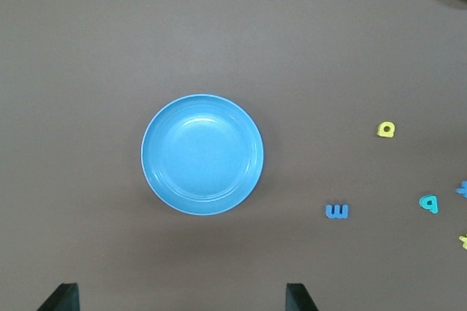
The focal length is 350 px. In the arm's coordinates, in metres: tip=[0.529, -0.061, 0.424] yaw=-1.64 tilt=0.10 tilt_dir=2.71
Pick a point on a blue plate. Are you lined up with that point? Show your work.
Blue plate: pixel (201, 141)
Spot straight below the gripper: (207, 150)
Offset right in the image ≈ -0.011 m
Offset up in the image ≈ 0.015 m
Image right, in the arm's axes = (cos(yaw), sin(yaw)) = (cos(-1.64), sin(-1.64)) = (-0.069, -0.998)
Image up, in the arm's axes = (-sin(yaw), cos(yaw)) = (0.998, -0.069)
Move = offset right × image right + offset up × image up = -0.011 × (-0.069, -0.998) + 0.015 × (0.998, -0.069) = (0.016, 0.010) m
New position = tip + move = (0.529, -0.061) + (0.016, 0.010) = (0.545, -0.051) m
Distance to move = √(0.016² + 0.010²) = 0.019 m
Lined up (within 0.02 m)? 0.019 < 0.02, so yes
